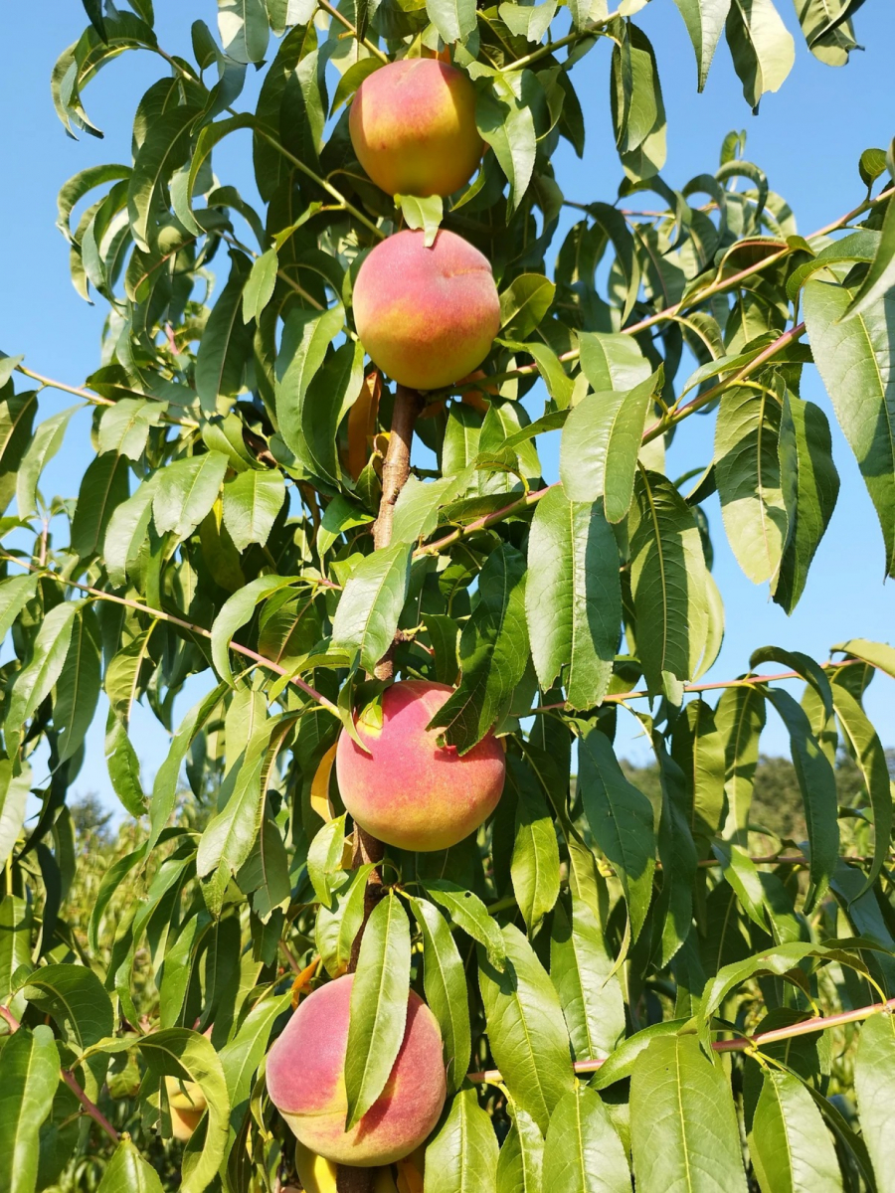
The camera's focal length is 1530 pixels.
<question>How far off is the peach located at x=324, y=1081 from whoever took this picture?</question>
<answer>Seen from the camera, the peach located at x=324, y=1081 lies at a depth of 64.6 centimetres.</answer>
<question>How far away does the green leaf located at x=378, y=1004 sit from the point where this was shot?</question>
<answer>Looking through the camera, the green leaf located at x=378, y=1004 is about 63.3 centimetres away.</answer>
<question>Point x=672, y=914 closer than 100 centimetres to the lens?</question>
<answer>Yes</answer>
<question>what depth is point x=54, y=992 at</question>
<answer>In this image, the depth of point x=54, y=992 is roughly 68.4 centimetres.</answer>
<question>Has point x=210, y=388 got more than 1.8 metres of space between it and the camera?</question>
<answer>No</answer>
